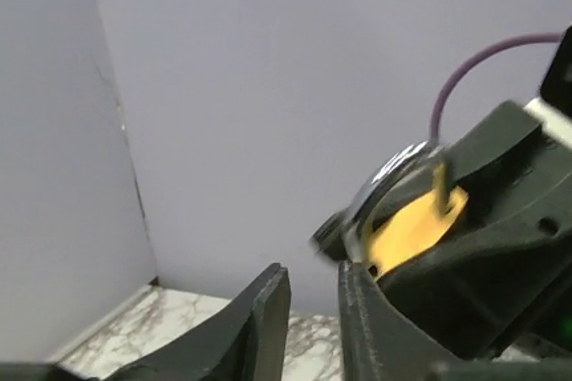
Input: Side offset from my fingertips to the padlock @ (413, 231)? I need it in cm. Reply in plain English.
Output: To be in line with the padlock @ (413, 231), the fingertips should slide 3 cm right.
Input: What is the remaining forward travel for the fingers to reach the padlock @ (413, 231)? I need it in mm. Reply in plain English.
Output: Along where the gripper points, the separation between its tips and the padlock @ (413, 231) is 18 mm.
